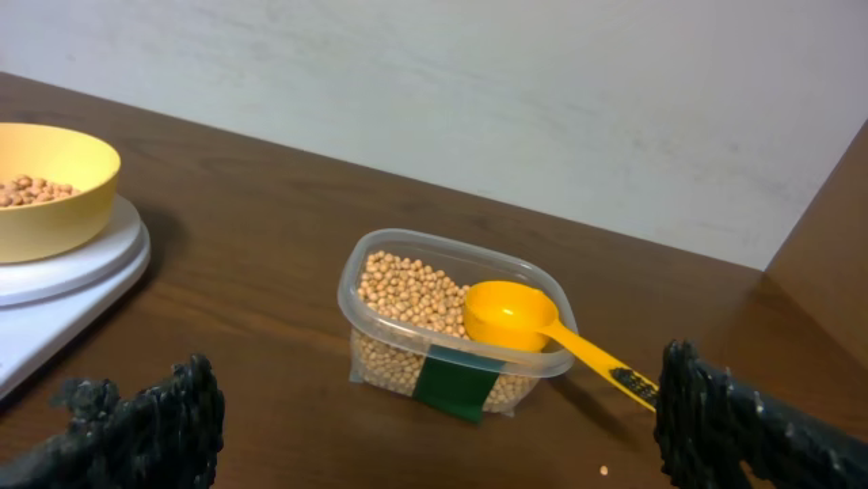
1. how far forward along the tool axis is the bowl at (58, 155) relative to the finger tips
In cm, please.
24.0 centimetres
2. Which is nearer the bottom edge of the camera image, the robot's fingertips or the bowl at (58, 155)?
the robot's fingertips
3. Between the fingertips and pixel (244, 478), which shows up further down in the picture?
pixel (244, 478)
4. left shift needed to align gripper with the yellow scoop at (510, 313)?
no
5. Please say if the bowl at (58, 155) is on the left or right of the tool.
left
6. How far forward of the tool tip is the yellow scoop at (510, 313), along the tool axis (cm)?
19.7 centimetres
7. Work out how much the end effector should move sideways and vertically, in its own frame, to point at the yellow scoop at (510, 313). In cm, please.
5.7 centimetres right, 10.7 centimetres down
